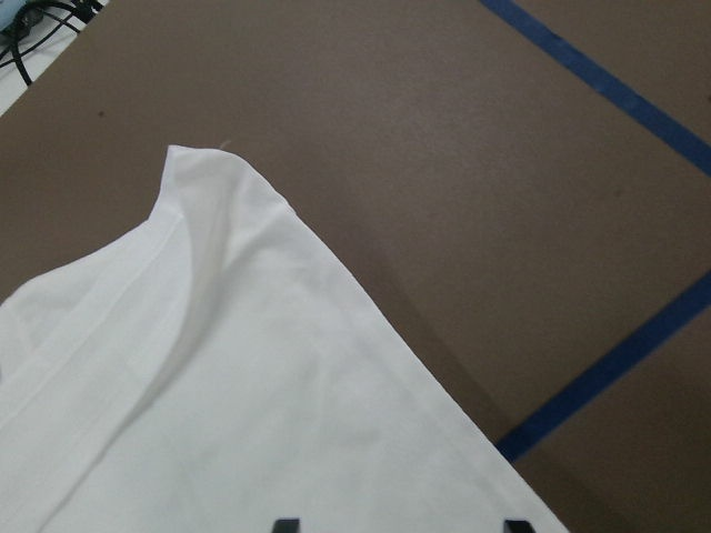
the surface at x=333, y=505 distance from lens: 222 mm
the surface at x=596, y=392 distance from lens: 206 mm
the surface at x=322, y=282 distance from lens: 251 mm
